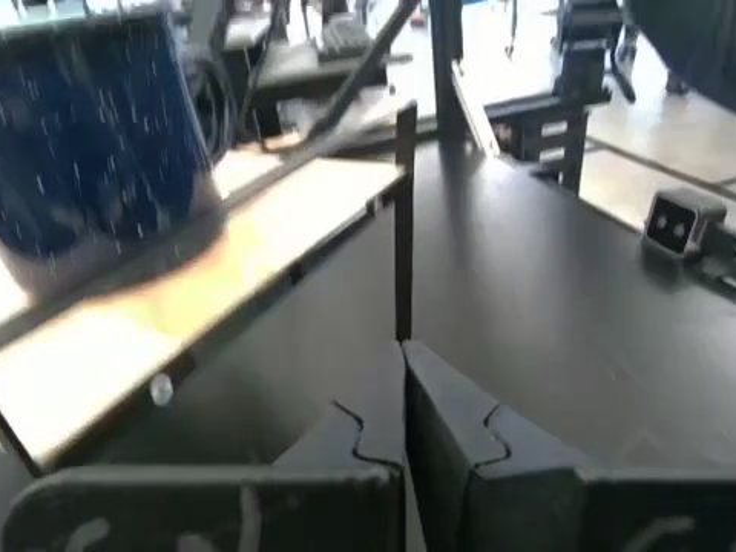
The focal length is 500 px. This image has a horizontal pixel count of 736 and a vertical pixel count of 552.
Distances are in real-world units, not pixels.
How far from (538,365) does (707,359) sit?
0.106m

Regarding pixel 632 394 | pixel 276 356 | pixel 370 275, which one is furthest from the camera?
pixel 370 275

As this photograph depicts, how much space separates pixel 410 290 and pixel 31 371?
204 millimetres

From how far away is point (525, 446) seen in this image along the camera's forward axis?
0.061 m

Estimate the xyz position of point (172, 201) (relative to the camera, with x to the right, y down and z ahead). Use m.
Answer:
(-0.075, -0.029, 0.189)

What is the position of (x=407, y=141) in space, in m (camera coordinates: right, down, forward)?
(0.020, -0.069, 0.257)

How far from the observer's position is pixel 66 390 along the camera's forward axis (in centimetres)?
14.2

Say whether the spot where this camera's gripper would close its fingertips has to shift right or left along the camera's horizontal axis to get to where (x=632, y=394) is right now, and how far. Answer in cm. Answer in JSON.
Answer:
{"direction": "right", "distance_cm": 15.6}

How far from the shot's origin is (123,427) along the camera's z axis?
138mm

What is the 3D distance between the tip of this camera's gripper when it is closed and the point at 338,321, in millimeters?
308

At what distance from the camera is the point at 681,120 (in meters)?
3.505

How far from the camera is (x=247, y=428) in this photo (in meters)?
0.326

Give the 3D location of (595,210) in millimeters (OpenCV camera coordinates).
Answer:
(235, -67, 518)

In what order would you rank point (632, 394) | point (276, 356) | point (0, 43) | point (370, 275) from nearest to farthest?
point (0, 43) < point (632, 394) < point (276, 356) < point (370, 275)

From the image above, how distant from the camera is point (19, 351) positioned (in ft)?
0.532

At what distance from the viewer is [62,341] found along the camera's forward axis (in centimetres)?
16.4

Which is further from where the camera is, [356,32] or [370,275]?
[356,32]

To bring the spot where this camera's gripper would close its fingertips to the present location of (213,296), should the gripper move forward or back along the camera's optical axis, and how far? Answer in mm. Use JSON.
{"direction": "forward", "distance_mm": 69}

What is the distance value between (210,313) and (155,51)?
0.090 meters

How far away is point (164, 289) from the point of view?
0.187 m

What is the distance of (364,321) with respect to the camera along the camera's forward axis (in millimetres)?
410

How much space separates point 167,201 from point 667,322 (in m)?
0.346

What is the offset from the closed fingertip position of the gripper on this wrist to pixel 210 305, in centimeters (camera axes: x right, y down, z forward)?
(-6.3, -1.0, 6.4)

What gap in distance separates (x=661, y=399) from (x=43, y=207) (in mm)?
336

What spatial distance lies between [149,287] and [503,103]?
814 millimetres

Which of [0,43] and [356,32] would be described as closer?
[0,43]
